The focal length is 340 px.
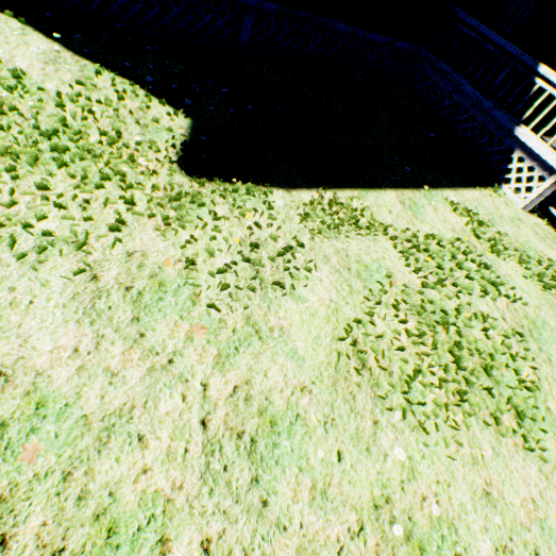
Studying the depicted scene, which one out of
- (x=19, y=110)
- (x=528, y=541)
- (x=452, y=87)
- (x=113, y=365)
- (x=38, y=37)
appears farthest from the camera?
(x=452, y=87)

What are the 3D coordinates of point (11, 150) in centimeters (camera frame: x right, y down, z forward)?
(-263, -125, 322)

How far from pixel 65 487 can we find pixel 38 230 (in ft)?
6.83

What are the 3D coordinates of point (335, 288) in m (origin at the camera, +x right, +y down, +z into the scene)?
(0.63, 0.12, 3.84)

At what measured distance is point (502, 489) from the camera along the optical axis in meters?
3.09

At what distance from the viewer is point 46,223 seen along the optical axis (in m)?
2.98

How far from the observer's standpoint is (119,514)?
2048mm

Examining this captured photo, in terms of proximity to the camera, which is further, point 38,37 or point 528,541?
point 38,37

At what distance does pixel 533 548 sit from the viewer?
114 inches

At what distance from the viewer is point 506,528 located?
2903 mm

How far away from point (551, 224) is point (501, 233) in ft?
7.09

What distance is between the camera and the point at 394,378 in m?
3.34

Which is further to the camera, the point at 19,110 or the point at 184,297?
the point at 19,110

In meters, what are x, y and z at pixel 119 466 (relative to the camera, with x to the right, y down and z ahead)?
(-1.02, 1.21, 2.17)

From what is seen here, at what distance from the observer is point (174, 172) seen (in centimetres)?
405

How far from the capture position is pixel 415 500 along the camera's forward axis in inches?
109

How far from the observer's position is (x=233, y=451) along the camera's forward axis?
8.11ft

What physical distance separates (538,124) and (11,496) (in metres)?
11.5

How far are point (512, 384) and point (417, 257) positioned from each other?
70.0 inches

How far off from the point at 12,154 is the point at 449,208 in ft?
21.7

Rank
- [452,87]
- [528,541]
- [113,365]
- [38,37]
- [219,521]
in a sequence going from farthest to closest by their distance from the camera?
1. [452,87]
2. [38,37]
3. [528,541]
4. [113,365]
5. [219,521]

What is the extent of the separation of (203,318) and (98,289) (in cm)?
91
